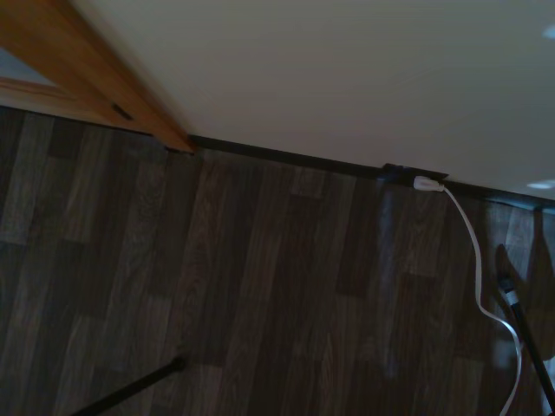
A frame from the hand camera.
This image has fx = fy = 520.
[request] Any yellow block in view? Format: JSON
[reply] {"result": false}
[request] Camera-to-point [415, 259] range in m? Round it. Format: JSON
[reply] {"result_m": 1.4}
[request] At which pixel can you see the floor, and how far away, in m? Format: JSON
[reply] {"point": [260, 286], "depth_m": 1.4}
